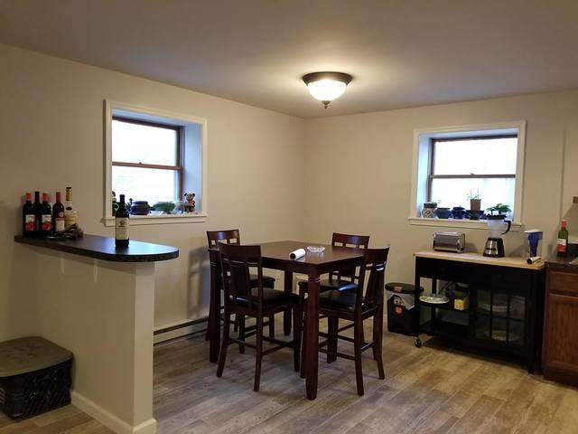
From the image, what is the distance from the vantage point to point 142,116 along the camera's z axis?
373 centimetres

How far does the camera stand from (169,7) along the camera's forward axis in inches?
87.7

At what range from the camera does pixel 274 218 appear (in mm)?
4996

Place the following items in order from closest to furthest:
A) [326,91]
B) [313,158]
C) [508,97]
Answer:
[326,91] < [508,97] < [313,158]

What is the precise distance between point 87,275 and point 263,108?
2791mm

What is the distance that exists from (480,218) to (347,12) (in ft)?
9.00

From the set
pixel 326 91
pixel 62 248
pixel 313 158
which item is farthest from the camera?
pixel 313 158

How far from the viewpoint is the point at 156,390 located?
9.53 feet

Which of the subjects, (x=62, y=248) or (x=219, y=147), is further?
(x=219, y=147)

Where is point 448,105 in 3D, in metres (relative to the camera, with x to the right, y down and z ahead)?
(1.56, -1.09, 4.27)

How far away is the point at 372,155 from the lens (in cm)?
481

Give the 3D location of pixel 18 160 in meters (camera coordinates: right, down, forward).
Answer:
(-1.80, -0.38, 2.91)

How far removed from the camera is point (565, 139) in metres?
3.69

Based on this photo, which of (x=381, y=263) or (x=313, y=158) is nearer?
(x=381, y=263)

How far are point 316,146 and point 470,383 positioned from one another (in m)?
3.11

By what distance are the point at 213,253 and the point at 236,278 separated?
564 mm

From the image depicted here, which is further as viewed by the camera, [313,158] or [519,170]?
[313,158]

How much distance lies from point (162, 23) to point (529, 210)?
3344 millimetres

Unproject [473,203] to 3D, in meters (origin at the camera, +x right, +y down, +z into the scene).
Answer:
(1.80, -0.13, 4.27)

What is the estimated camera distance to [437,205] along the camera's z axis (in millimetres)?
4527

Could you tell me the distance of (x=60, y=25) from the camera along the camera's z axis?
98.0 inches

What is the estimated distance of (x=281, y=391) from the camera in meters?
2.93

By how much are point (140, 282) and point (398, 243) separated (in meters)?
3.10
